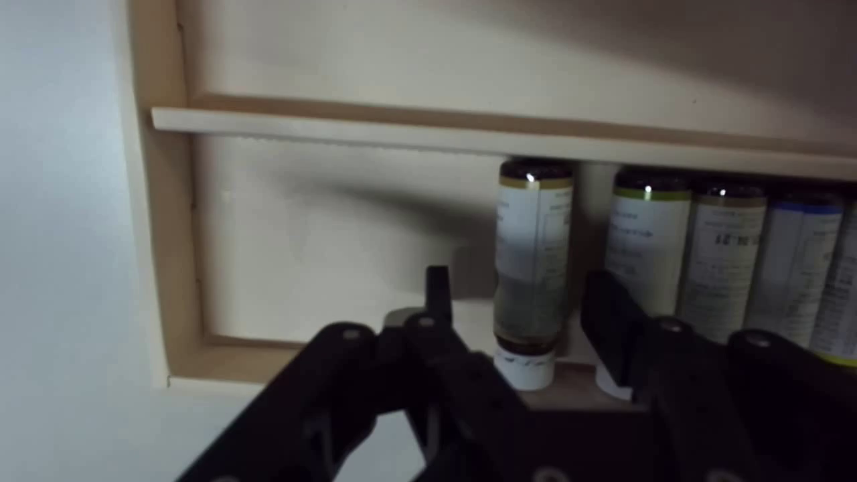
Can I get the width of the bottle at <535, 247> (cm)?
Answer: 2.4 cm.
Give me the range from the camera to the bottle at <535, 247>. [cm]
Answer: 16.2 cm.
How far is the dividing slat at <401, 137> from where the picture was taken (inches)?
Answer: 6.4 in.
